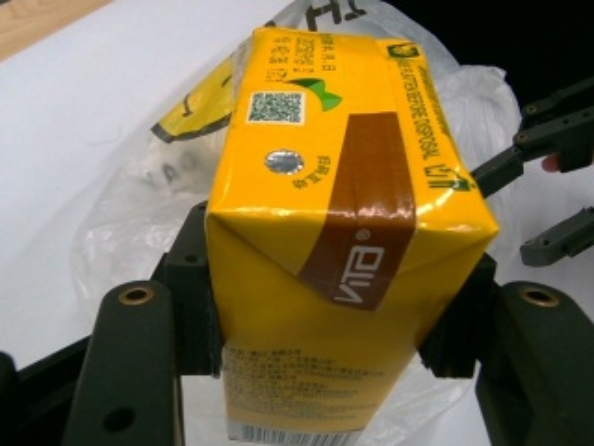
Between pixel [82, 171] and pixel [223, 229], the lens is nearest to pixel [223, 229].
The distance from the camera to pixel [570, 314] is 6.9cm.
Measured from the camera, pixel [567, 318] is 6.8cm away.
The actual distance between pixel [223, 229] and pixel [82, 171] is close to 23.5cm.
